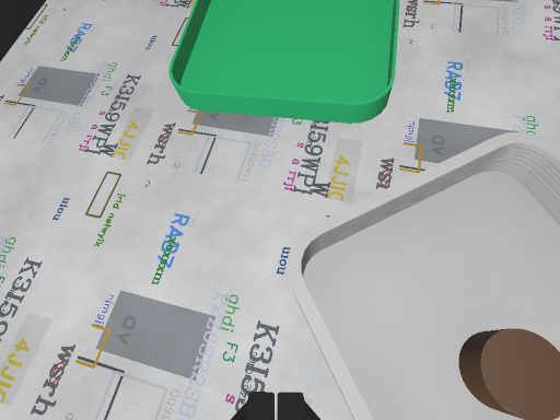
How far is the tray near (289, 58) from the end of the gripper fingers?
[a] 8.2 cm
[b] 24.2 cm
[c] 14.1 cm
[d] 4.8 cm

b

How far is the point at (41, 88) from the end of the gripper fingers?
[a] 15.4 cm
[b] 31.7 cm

b

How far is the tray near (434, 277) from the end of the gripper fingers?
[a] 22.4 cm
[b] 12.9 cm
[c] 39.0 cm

b

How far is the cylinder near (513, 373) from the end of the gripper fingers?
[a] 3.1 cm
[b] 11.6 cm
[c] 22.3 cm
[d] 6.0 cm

b

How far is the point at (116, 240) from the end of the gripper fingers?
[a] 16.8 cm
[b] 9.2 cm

a

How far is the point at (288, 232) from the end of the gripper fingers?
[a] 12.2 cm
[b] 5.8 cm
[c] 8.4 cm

a

